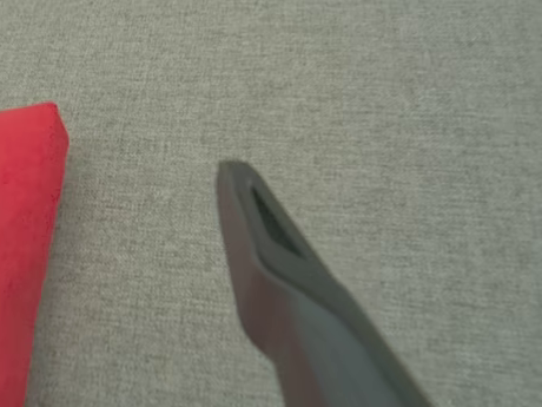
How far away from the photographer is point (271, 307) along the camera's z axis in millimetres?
89

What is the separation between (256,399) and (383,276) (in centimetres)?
4.9

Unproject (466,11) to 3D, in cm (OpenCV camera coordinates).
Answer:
(6.9, -7.0, 23.5)

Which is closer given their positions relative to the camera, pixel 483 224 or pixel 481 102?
pixel 483 224

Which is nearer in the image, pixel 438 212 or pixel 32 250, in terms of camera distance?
pixel 32 250

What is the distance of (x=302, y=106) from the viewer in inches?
8.19

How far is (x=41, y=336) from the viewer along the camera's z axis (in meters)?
0.16

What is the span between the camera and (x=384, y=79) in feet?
0.71

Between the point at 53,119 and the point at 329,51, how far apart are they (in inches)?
4.10

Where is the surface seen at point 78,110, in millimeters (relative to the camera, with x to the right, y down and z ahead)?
(-67, -33, 201)

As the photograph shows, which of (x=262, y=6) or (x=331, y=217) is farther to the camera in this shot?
(x=262, y=6)

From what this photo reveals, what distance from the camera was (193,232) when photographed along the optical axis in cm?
18.2

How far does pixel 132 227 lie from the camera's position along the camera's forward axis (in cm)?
18.1

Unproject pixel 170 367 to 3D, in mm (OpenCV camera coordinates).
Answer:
(-27, 45, 164)

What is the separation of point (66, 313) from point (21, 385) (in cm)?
2.8

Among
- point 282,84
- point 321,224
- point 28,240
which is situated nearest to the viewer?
point 28,240

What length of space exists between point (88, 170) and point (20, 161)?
0.112 feet

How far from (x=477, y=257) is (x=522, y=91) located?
6.4cm

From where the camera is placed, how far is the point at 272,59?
218 millimetres

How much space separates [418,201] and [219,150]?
0.06 m

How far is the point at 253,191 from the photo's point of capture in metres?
0.10

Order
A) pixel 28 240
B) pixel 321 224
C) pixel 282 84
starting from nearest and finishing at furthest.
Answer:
pixel 28 240
pixel 321 224
pixel 282 84

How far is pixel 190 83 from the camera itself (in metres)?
0.21
